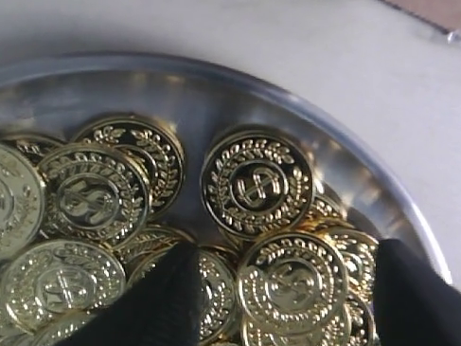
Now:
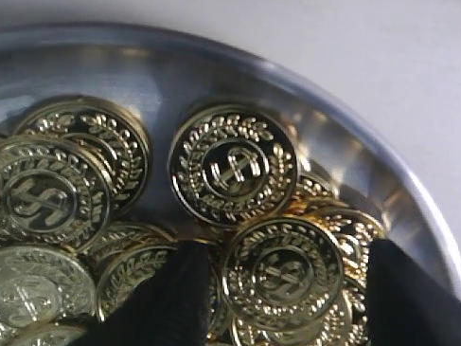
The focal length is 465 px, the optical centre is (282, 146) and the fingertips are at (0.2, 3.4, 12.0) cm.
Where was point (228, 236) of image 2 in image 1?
[247, 246]
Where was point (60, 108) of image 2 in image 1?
[114, 122]
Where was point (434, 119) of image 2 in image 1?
[434, 156]
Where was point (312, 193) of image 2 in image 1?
[324, 214]
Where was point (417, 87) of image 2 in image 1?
[421, 127]
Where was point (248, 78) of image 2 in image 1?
[274, 107]
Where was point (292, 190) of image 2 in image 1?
[306, 209]
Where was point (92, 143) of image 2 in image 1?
[138, 154]
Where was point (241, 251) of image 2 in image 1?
[257, 260]
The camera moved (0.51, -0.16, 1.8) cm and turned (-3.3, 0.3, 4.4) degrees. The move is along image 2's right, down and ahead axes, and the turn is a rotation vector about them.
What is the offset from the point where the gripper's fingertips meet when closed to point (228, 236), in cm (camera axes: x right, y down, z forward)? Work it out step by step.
In image 1: (247, 246)
Lens distortion: small
Without the rotation = (247, 246) rotated by (3.3, -0.3, -4.4) degrees = (252, 221)
Shift in x = 252 - 228 = 24 px
Pixels from centre = 252 - 282 = -30 px
Depth = (focal length · move right - pixels from centre · move ahead) / shift = (465 · 0.51 - (-30) · 1.8) / 24 = (237.15 - (-54)) / 24 = 291.15 / 24 = 12.1 cm
Right of the camera = (x - centre x) · depth / focal length = (228 - 282) · 12.1 / 465 = -1.4 cm
Down from the camera = (y - centre y) · depth / focal length = (236 - 146) · 12.1 / 465 = 2.3 cm
Offset = (right, down, depth) - fingertips = (-1.4, 2.3, 12.1) - (0.2, 3.4, 12.0) = (-1.6, -1.1, 0.1) cm
Would closing now pinch that exact spot? yes
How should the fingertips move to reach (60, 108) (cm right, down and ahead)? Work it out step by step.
In image 1: (114, 122)
Lens distortion: small
Without the rotation = (114, 122) rotated by (3.3, -0.3, -4.4) degrees = (108, 108)
Shift in x = 108 - 60 = 48 px
Pixels from centre = 108 - 282 = -174 px
Depth = (focal length · move right - pixels from centre · move ahead) / shift = (465 · 0.51 - (-174) · 1.8) / 48 = (237.15 - (-313.2)) / 48 = 550.35 / 48 = 11.5 cm
Right of the camera = (x - centre x) · depth / focal length = (60 - 282) · 11.5 / 465 = -5.5 cm
Down from the camera = (y - centre y) · depth / focal length = (108 - 146) · 11.5 / 465 = -0.9 cm
Offset = (right, down, depth) - fingertips = (-5.5, -0.9, 11.5) - (0.2, 3.4, 12.0) = (-5.7, -4.3, -0.5) cm
Would closing now pinch that exact spot? no
